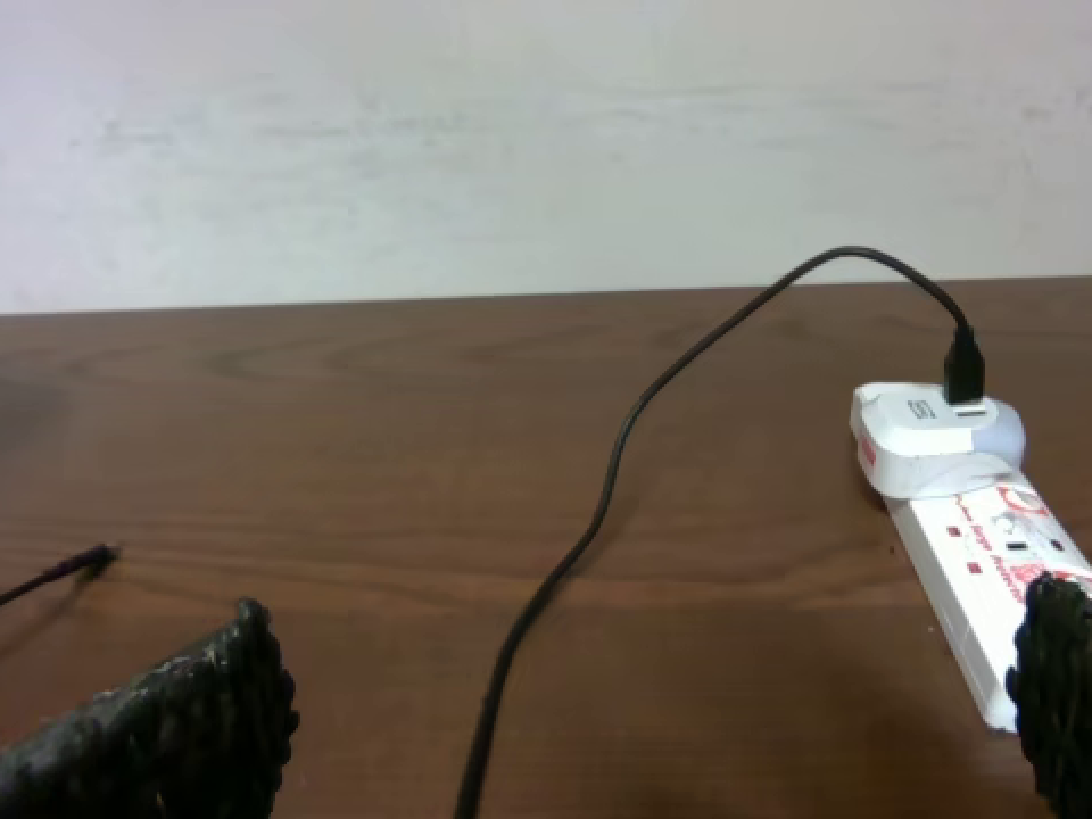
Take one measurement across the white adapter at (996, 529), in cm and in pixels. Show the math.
True size ≈ 6.4 cm
Endpoints: (914, 569), (1045, 507)
Size in the image = √((1045 - 914)² + (569 - 507)²) = 145 px
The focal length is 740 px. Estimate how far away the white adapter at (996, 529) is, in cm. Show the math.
Distance = focal length × true size / size in the image = 740 × 6.4 / 145 = 32.7 cm
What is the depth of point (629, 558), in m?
0.348
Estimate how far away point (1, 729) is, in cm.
28.5
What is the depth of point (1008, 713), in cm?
25.9
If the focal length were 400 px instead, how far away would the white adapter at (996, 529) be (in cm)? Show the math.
Distance = focal length × true size / size in the image = 400 × 6.4 / 145 = 17.7 cm
